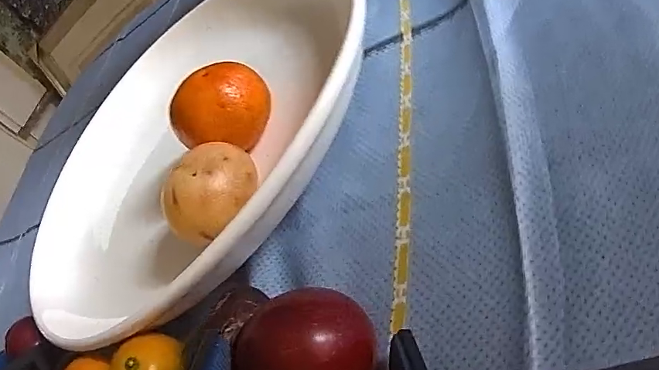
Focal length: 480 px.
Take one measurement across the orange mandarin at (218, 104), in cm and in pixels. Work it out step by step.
True span ≈ 4.6 cm
Opposite edges: (171, 101), (271, 109)
Apparent span = √((271 − 171)² + (109 − 101)²) = 100 px
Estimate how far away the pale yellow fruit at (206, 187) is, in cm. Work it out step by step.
True span ≈ 4.2 cm
Opposite edges: (170, 228), (242, 149)
Apparent span = √((242 − 170)² + (228 − 149)²) = 107 px
Depth = focal length × true span ÷ apparent span = 480 × 4.2 ÷ 107 = 18.8 cm
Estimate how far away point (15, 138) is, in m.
1.348
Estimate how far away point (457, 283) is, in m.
0.133
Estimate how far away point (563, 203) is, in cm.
12.2
